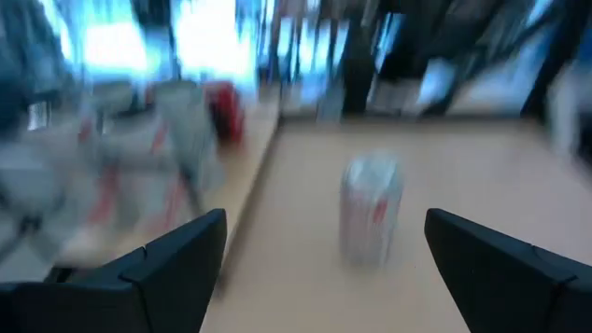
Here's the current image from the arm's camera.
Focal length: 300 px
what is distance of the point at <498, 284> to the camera About 2.8 in from the camera.
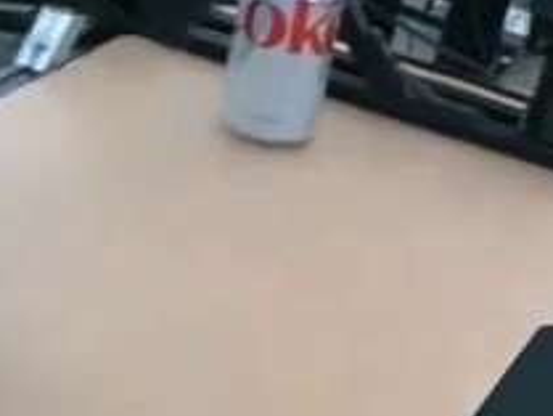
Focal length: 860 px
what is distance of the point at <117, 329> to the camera About 16.6 in from the camera.
